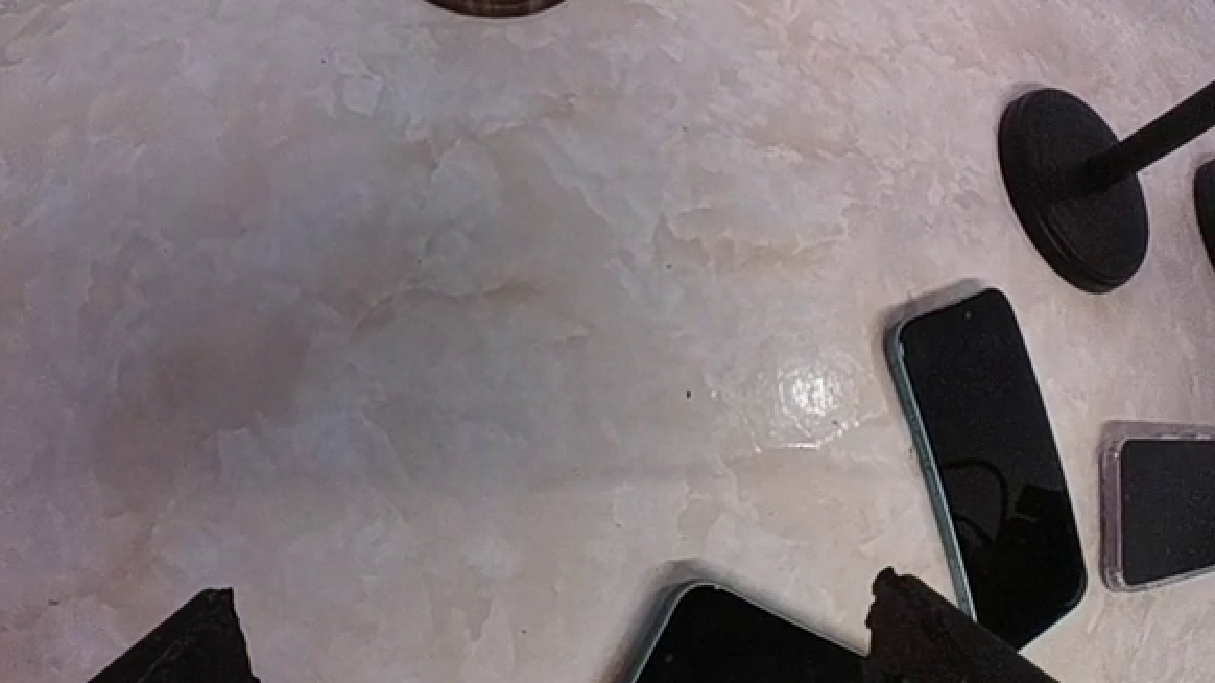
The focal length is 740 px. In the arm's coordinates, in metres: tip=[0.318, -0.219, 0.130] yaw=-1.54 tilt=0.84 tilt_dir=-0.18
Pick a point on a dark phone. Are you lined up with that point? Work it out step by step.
Dark phone: at (1157, 477)
Going straight down, the gripper lands at: (464, 580)
Error right in the picture ≈ 0.324 m
Error up in the picture ≈ 0.006 m
Picture right, in the arm's axes = (cos(yaw), sin(yaw)) = (cos(-1.54), sin(-1.54)) = (0.031, -1.000)
Picture up, in the arm's axes = (-sin(yaw), cos(yaw)) = (1.000, 0.031)
Move = error right × picture right + error up × picture up = 0.324 × (0.031, -1.000) + 0.006 × (1.000, 0.031) = (0.016, -0.324) m
Goal = tip + move = (0.318, -0.219) + (0.016, -0.324) = (0.334, -0.543) m
Distance to move = √(0.016² + (-0.324)²) = 0.324 m
Lined up (within 0.02 m)? 0.324 ≥ 0.02, so no
